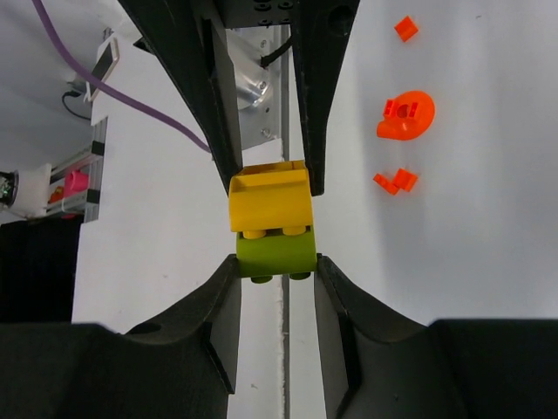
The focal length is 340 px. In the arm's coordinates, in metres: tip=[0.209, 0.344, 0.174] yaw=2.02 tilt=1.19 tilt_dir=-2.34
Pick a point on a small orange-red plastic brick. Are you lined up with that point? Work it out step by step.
Small orange-red plastic brick: at (380, 179)
Going straight down, the gripper lands at: (278, 263)
Gap right in the picture ≈ -0.029 m, after correcting for the viewing angle (in raw pixels, the point is right of the landing spot)
Gap up in the picture ≈ 0.086 m
Picture right, in the arm's axes = (cos(yaw), sin(yaw)) = (cos(2.02), sin(2.02)) = (-0.434, 0.901)
Picture up, in the arm's axes = (-sin(yaw), cos(yaw)) = (-0.901, -0.434)
Move = gap right × picture right + gap up × picture up = -0.029 × (-0.434, 0.901) + 0.086 × (-0.901, -0.434) = (-0.065, -0.063) m
Goal = tip + move = (0.209, 0.344) + (-0.065, -0.063) = (0.144, 0.281) m
Length of the move = √((-0.065)² + (-0.063)²) = 0.091 m
Lined up (within 0.02 m)? 0.091 ≥ 0.02, so no
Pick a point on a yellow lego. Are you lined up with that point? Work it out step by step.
Yellow lego: at (270, 196)
Going straight down, the gripper lands at: (278, 263)
Gap right in the picture ≈ 0.013 m, after correcting for the viewing angle (in raw pixels, the point is left of the landing spot)
Gap up in the picture ≈ 0.024 m
Picture right, in the arm's axes = (cos(yaw), sin(yaw)) = (cos(2.02), sin(2.02)) = (-0.434, 0.901)
Picture up, in the arm's axes = (-sin(yaw), cos(yaw)) = (-0.901, -0.434)
Move = gap right × picture right + gap up × picture up = 0.013 × (-0.434, 0.901) + 0.024 × (-0.901, -0.434) = (-0.027, 0.001) m
Goal = tip + move = (0.209, 0.344) + (-0.027, 0.001) = (0.182, 0.345) m
Length of the move = √((-0.027)² + 0.001²) = 0.027 m
Lined up (within 0.02 m)? 0.027 ≥ 0.02, so no
